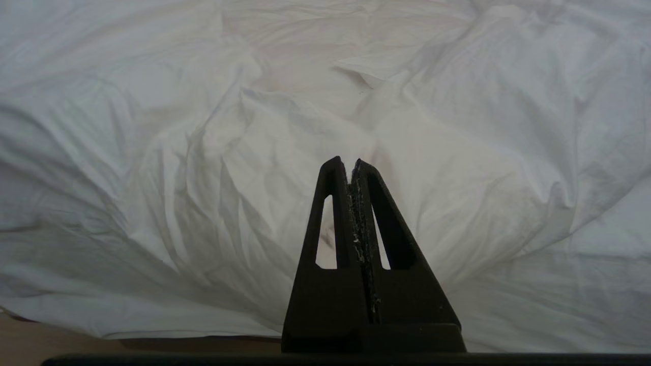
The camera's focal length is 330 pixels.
### Tell me the distance from the viewpoint to the spot at 438,105. In centimetres, please.
38.1

### The spot at 345,33 is less than 200 cm from camera, true? Write 1 for yes and 0 for no.
1

### The spot at 345,33 and the spot at 71,130: distance in centimetres?
64.0

### Which one is more in the foreground, the spot at 71,130 or the spot at 266,184?
spot at 266,184

### Does the spot at 622,185 or the spot at 202,303 sit farther from the camera?
spot at 202,303

### Compute the depth of the spot at 430,165 in camera coordinates. In centimetres, please.
34.6

